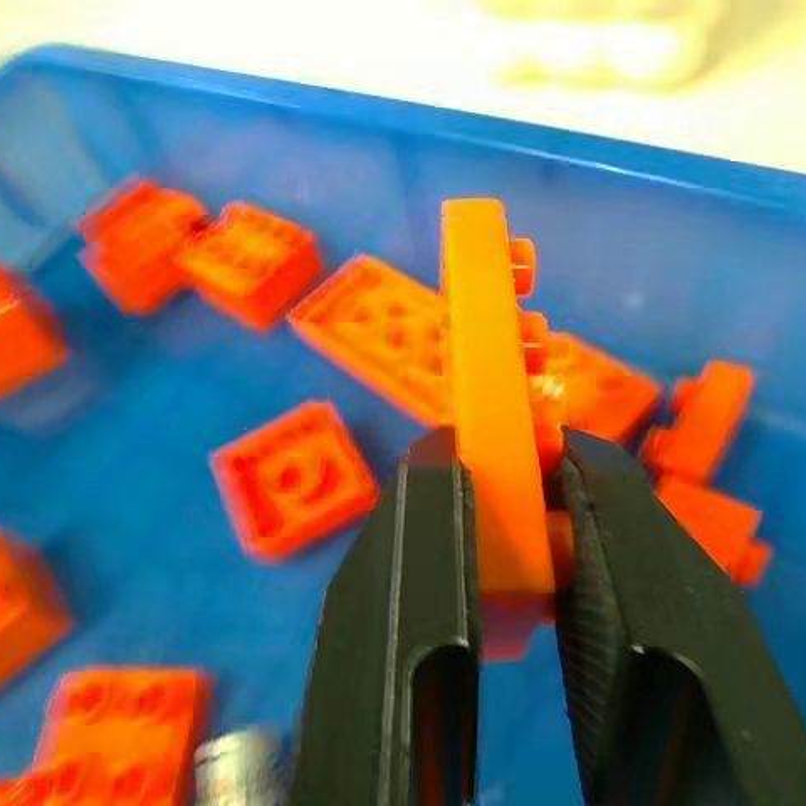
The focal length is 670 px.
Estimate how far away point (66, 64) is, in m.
0.225
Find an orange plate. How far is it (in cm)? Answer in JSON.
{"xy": [294, 479], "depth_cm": 17.0}
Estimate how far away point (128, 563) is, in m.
0.177
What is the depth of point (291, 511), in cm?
16.3
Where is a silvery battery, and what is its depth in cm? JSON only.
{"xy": [237, 764], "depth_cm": 13.4}
